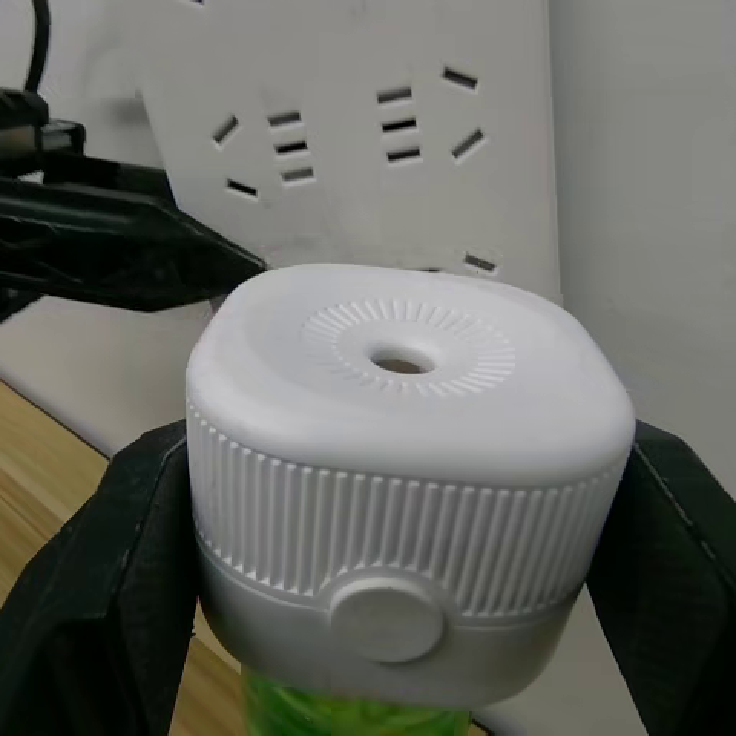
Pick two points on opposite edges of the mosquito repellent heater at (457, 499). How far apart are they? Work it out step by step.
Physical span ≈ 5.1 cm
Endpoints: (192, 499), (612, 499)
Span in the image = 612 - 192 = 420 px
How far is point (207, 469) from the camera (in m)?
0.070
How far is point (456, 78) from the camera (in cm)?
12.7
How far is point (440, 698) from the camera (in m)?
0.075
